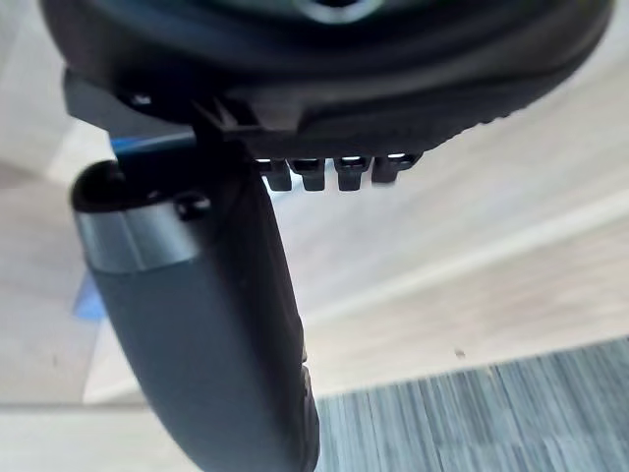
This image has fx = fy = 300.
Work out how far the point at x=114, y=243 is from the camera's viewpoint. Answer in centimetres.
4.6 centimetres
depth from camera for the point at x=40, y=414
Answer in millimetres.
385 millimetres
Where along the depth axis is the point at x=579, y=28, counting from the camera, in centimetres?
4.2 centimetres
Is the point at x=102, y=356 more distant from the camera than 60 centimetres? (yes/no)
no
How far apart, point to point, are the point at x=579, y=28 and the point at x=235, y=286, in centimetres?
6.7 centimetres
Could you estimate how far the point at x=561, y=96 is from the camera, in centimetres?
16.2 centimetres
